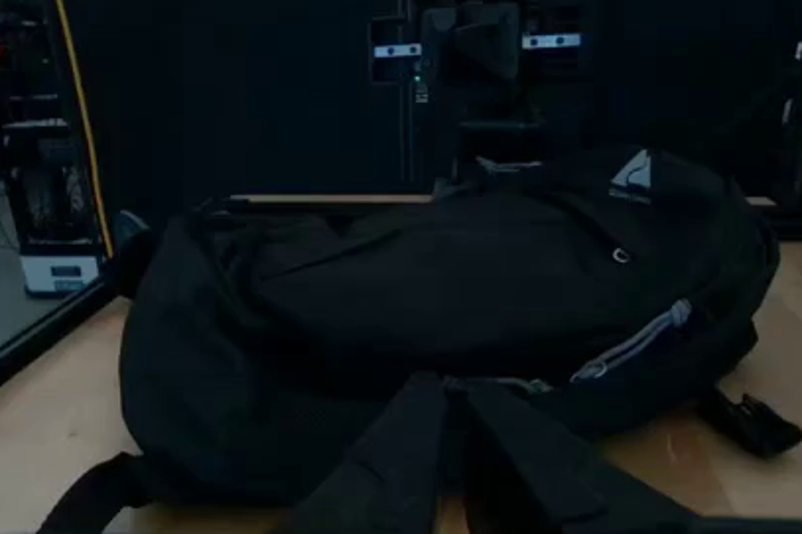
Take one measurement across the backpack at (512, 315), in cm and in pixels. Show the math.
True size ≈ 37.6 cm
Endpoints: (121, 376), (774, 275)
Size in pixels = sqrt((774 - 121)^2 + (376 - 275)^2) = 661 px
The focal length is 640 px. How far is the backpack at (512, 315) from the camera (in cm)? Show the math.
Depth = focal length * true size / size in pixels = 640 * 37.6 / 661 = 36.4 cm
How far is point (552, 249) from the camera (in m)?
0.368
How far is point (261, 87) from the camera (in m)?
1.416
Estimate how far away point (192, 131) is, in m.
1.482
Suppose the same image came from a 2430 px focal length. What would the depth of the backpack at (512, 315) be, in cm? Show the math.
Depth = focal length * true size / size in pixels = 2430 * 37.6 / 661 = 138.2 cm
